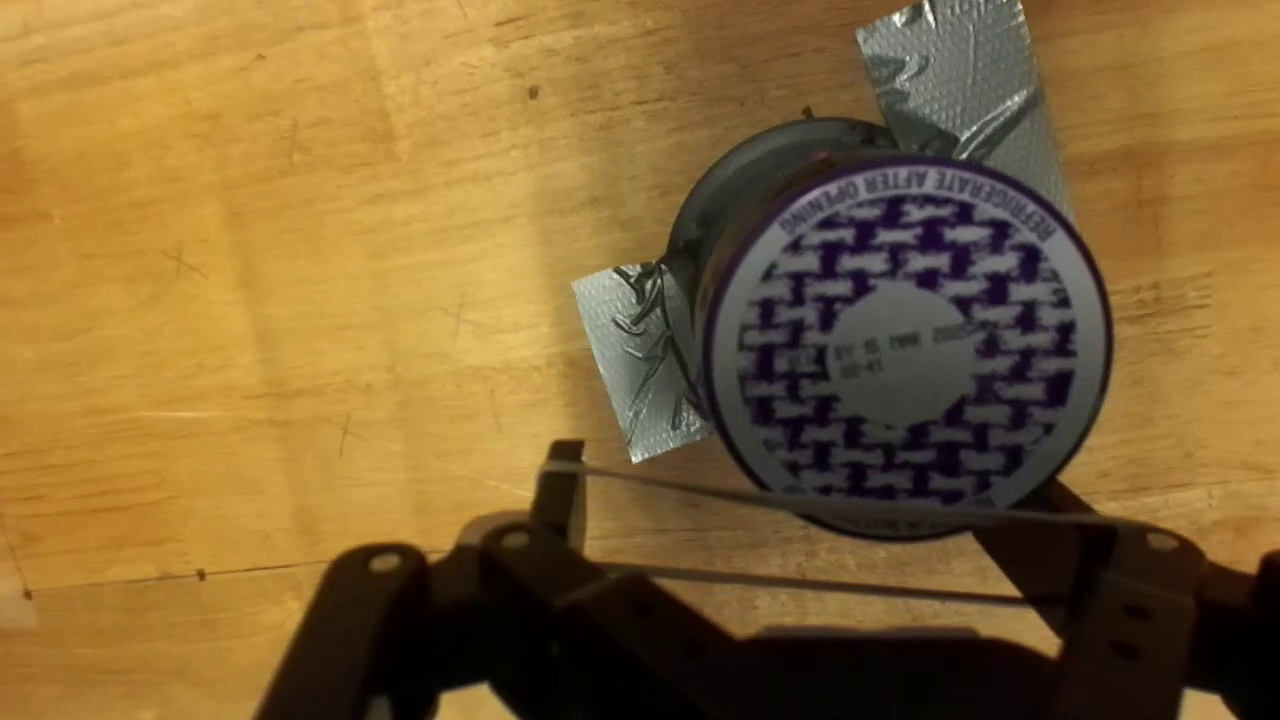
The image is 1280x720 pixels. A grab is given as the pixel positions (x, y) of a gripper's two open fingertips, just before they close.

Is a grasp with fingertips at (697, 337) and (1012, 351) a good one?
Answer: No

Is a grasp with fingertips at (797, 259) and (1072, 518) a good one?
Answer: No

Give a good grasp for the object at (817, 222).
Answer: [[718, 461], [1036, 184]]

